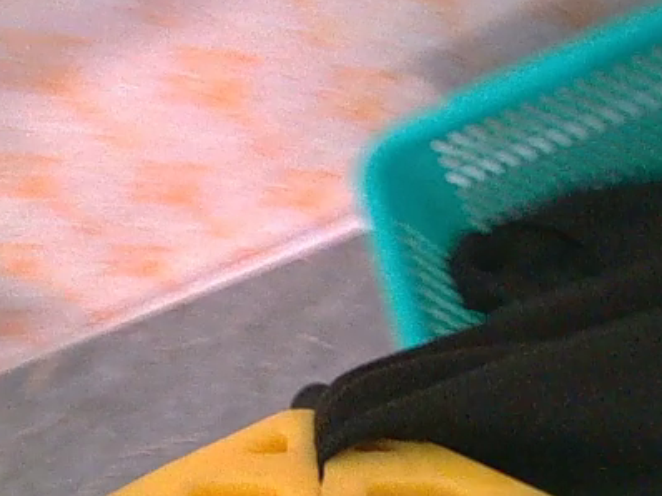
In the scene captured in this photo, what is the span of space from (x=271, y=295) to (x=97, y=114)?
18.4 cm

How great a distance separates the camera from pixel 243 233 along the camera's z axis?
501 mm

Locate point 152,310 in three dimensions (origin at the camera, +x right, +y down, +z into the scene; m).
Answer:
(-0.144, 0.050, 0.527)

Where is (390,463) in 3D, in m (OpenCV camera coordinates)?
(0.007, 0.024, 0.076)

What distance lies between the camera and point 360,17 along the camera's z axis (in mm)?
357

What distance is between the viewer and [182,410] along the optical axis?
1.556 ft

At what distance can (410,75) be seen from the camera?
0.400m

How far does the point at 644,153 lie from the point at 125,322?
1.322 feet

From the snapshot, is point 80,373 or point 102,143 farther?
point 80,373

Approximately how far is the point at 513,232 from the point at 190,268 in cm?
25.8

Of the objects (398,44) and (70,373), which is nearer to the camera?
(398,44)

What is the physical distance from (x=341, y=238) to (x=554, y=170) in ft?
0.525

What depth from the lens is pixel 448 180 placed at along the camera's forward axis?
1.284 feet

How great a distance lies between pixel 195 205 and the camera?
0.464 metres

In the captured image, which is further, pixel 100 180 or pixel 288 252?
pixel 288 252

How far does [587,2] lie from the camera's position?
37.9cm

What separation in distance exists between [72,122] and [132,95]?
42mm

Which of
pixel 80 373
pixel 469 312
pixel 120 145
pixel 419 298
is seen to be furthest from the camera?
pixel 80 373

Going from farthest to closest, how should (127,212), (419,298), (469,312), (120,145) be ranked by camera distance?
(127,212), (120,145), (469,312), (419,298)

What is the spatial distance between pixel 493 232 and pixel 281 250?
17.1cm

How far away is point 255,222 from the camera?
49.2 centimetres

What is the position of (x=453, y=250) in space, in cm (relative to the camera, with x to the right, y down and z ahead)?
(7.4, 0.1, 39.5)

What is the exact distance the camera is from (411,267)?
34.3cm
